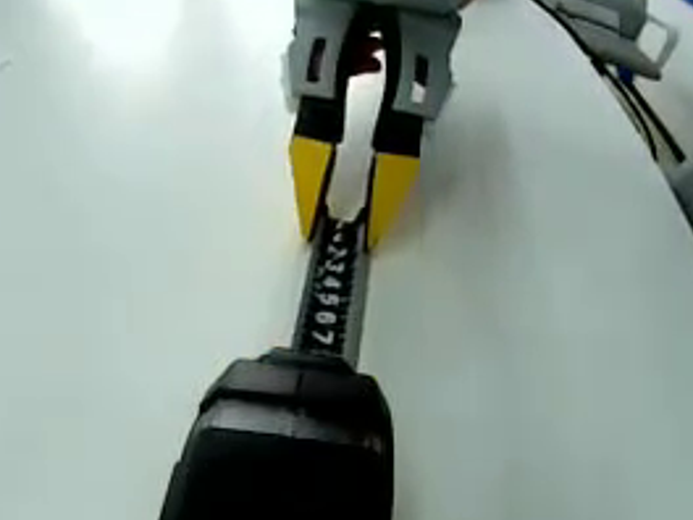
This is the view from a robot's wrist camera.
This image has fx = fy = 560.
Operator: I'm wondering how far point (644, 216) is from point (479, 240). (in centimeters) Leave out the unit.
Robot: 15.1
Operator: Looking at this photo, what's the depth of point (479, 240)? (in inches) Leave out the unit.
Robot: 11.9
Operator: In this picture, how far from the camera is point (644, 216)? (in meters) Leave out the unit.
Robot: 0.355
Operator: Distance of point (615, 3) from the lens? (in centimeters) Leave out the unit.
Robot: 227.4
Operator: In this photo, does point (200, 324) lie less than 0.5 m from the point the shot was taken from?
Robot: yes
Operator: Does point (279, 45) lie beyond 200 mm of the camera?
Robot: yes
